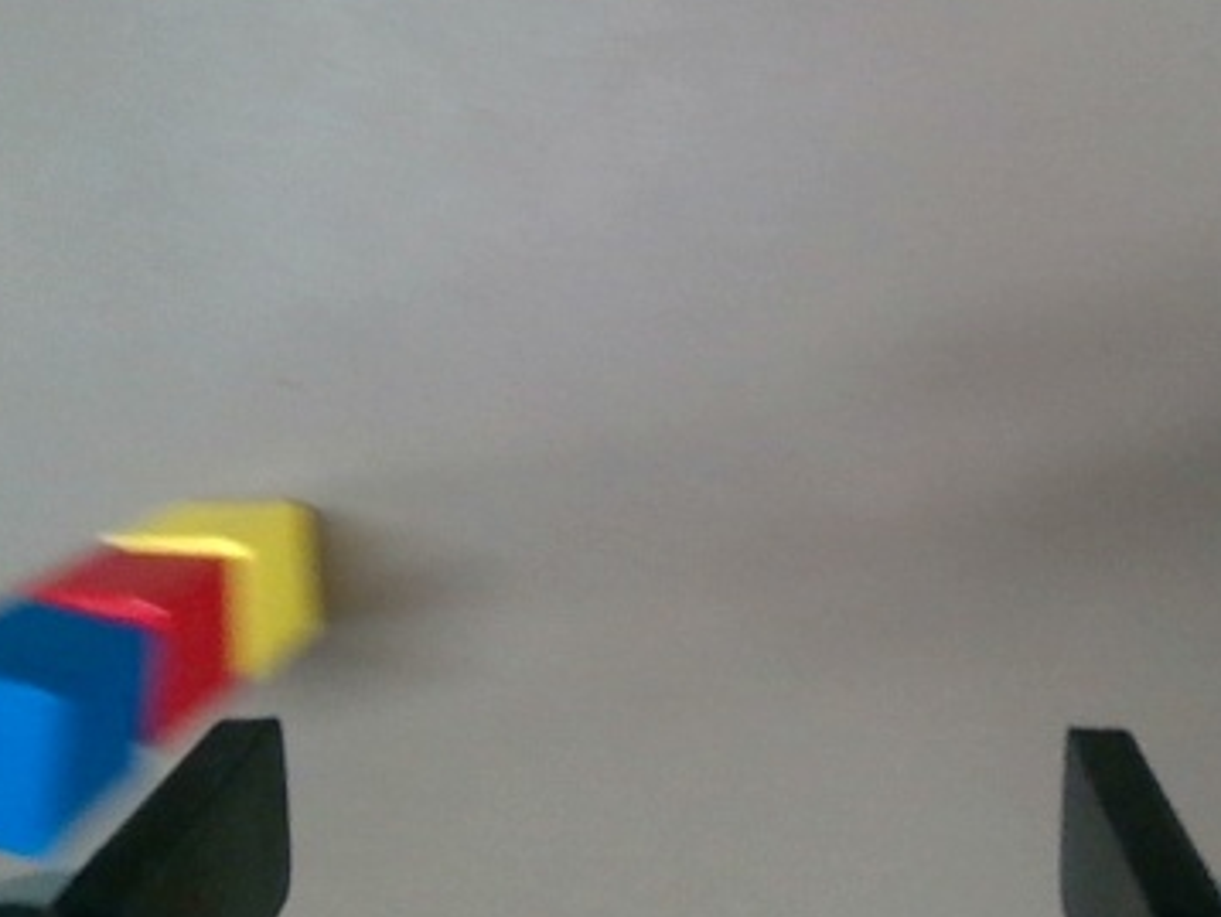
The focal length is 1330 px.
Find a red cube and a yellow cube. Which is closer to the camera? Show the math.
Red cube: at (172, 598), depth ~ 40.6 cm
Yellow cube: at (264, 533), depth ~ 46.5 cm
Compare the depths: 40.6 < 46.5
Closer: red cube
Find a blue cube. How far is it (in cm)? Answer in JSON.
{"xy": [11, 717], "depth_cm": 35.3}
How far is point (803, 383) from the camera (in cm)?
47.6
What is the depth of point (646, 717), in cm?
49.4
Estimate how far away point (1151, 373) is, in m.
0.466
